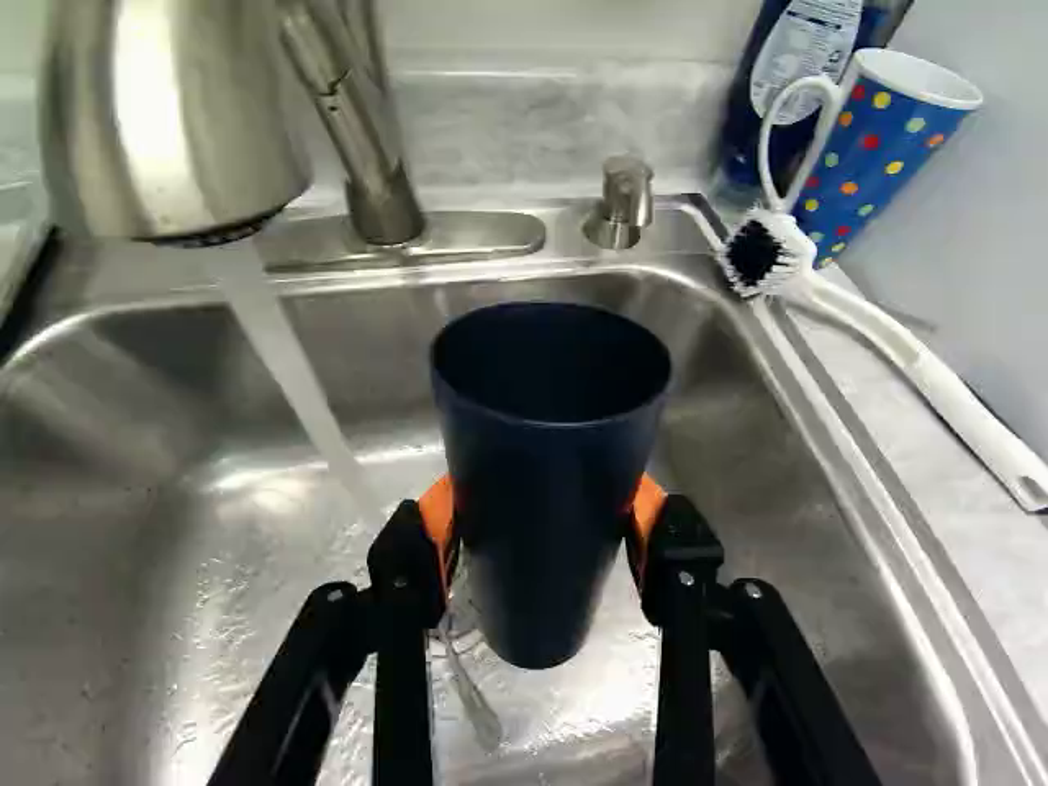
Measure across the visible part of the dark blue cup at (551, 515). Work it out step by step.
Real size ≈ 17.5 cm
Edge pixels: (551, 303), (551, 665)
Size in the image = 665 − 303 = 362 px
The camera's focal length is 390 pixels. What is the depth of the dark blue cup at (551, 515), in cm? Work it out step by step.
Distance = focal length × real size / size in the image = 390 × 17.5 / 362 = 18.9 cm
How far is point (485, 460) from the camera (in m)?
0.116
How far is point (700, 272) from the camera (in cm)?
34.1
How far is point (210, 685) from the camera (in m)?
0.324
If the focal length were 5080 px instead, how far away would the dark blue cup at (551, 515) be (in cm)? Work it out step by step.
Distance = focal length × real size / size in the image = 5080 × 17.5 / 362 = 245.6 cm
